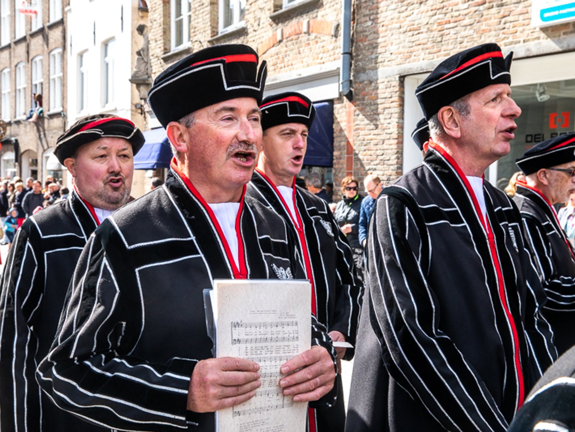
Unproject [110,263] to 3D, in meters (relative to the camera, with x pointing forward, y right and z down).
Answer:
(1.68, -0.45, 0.12)

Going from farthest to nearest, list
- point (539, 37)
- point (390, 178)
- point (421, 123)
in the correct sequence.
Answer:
point (390, 178) > point (539, 37) > point (421, 123)

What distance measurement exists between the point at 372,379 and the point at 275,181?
5.25ft

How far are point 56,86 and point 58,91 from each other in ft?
0.91

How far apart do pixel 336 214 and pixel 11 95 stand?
2291cm

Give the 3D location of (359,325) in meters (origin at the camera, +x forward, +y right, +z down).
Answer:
(2.46, 0.27, 0.41)

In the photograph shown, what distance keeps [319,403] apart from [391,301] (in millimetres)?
445

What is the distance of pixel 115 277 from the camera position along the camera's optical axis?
1671 millimetres

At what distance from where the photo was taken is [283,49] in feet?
41.5

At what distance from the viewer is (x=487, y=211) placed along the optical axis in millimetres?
2406

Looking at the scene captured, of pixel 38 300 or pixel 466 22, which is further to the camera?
pixel 466 22

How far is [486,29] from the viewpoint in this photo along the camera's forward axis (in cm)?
886

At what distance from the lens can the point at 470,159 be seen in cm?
247

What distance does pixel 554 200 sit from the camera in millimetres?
3908

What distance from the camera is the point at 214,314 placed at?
159cm

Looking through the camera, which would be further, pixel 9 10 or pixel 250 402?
pixel 9 10

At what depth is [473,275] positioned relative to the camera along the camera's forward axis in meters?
2.21

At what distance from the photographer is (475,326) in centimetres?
218

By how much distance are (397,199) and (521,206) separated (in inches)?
69.4

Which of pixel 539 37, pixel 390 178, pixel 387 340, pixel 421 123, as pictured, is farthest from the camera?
pixel 390 178

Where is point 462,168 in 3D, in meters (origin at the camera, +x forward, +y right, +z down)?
(2.48, 0.65, -0.18)

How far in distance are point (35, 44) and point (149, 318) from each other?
1038 inches

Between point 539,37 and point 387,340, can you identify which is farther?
point 539,37
